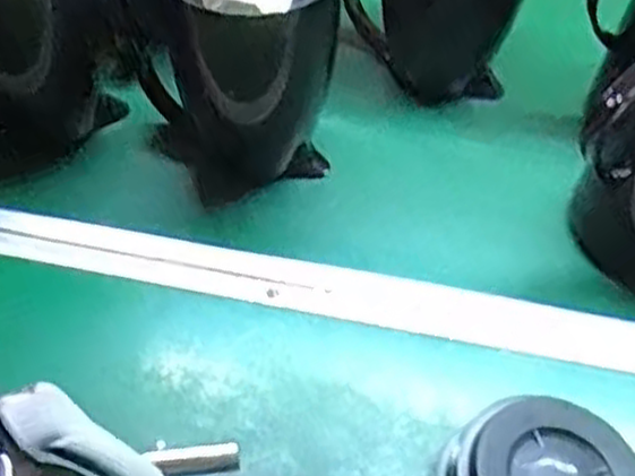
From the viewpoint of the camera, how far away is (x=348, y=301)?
676mm

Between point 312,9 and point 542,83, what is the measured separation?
27.4 centimetres

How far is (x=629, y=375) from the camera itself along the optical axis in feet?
2.097

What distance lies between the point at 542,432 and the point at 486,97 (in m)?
0.370

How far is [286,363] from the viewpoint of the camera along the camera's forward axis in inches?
24.73

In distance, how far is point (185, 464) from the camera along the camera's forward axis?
1.654ft

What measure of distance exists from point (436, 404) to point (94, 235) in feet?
0.953

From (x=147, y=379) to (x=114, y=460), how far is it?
0.318 metres

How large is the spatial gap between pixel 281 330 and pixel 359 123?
248 mm

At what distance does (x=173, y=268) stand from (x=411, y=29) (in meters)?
0.319

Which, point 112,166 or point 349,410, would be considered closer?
point 349,410

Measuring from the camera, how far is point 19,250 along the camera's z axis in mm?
677

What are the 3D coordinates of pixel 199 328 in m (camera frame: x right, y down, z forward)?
(-0.087, 0.067, 0.642)

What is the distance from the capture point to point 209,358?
62.4 cm

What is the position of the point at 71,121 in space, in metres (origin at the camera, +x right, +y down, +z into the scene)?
(-0.231, -0.109, 0.827)

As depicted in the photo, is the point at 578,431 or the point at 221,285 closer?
the point at 578,431

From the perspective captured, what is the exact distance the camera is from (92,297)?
0.666 m

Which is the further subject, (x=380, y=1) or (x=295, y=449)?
(x=380, y=1)

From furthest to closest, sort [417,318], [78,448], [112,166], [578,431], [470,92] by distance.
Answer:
[470,92]
[112,166]
[417,318]
[578,431]
[78,448]

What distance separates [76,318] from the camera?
0.656 metres

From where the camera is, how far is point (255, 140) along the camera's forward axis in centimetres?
72.0

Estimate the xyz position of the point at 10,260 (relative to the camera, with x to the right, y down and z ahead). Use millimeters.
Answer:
(-237, 18, 672)

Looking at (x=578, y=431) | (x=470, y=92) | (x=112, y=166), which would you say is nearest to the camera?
(x=578, y=431)
